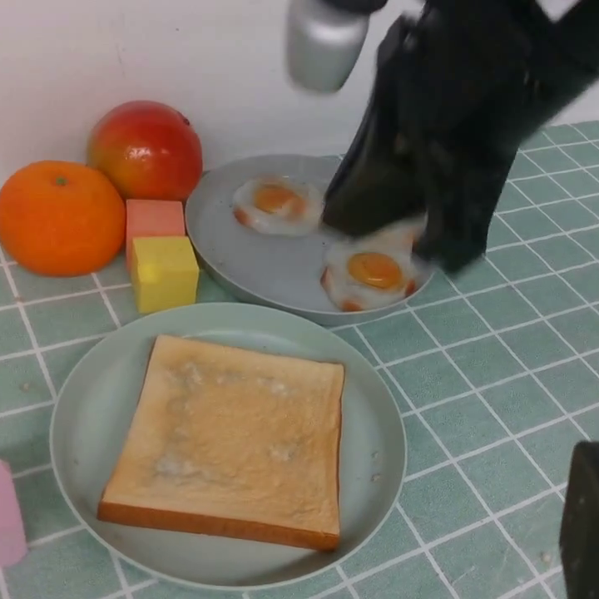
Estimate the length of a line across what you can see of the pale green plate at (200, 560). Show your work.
Actual size ≈ 18.7 cm
Edges: (51, 446), (405, 446)
Size in pixels = 405 - 51 = 354 px
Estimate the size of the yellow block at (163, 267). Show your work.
Actual size ≈ 4.5 cm
Edges: (158, 237), (171, 307)
Size in pixels = √((171 - 158)² + (307 - 237)²) = 71 px
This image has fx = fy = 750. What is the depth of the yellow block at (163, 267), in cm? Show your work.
Distance from the camera = focal length · actual size / size in pixels = 750 · 4.5 / 71 = 47.5 cm
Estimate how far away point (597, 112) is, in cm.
81.0
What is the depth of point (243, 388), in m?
0.406
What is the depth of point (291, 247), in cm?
53.5
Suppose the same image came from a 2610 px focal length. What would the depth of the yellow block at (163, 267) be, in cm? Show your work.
Distance from the camera = focal length · actual size / size in pixels = 2610 · 4.5 / 71 = 165.4 cm
